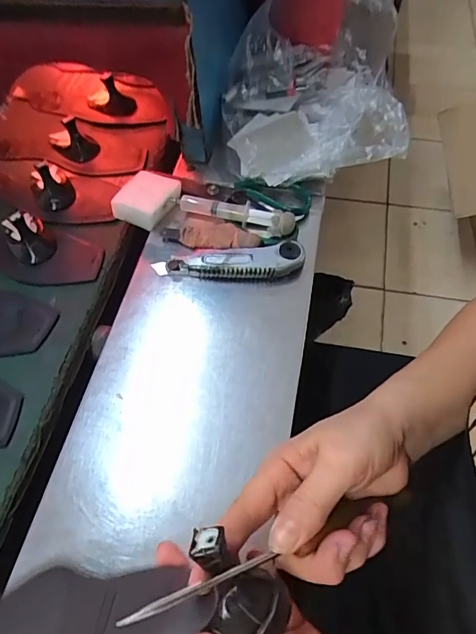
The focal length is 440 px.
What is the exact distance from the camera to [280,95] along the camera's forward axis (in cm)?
60.6

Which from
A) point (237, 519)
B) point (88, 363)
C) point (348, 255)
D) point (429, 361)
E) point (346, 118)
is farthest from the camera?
point (348, 255)

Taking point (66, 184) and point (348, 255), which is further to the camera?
point (348, 255)

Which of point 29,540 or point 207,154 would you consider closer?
point 29,540

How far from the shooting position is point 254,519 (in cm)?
24.6

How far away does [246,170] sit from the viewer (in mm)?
558

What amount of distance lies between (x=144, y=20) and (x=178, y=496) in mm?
472

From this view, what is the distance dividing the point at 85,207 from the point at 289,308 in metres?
0.305

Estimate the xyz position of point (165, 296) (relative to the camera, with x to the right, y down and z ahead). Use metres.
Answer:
(-0.079, -0.022, 0.478)

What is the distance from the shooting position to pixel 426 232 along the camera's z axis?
62.50 inches

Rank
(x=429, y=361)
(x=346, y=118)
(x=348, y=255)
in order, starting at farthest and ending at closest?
(x=348, y=255)
(x=346, y=118)
(x=429, y=361)

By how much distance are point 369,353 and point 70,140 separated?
1.710ft

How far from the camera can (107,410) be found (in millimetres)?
411

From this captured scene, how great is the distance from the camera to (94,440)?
0.396 metres

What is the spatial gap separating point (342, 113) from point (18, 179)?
450 mm

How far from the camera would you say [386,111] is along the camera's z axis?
568 mm

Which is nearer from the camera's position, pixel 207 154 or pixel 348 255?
pixel 207 154

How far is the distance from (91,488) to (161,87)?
43.3cm

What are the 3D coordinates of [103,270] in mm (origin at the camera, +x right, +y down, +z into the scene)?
(-159, -55, 522)

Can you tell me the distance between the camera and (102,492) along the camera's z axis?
0.370 metres

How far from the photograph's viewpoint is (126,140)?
2.157 feet

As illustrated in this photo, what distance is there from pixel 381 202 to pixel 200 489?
1.543 metres

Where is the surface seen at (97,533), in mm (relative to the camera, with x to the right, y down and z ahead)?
(-112, 173, 352)
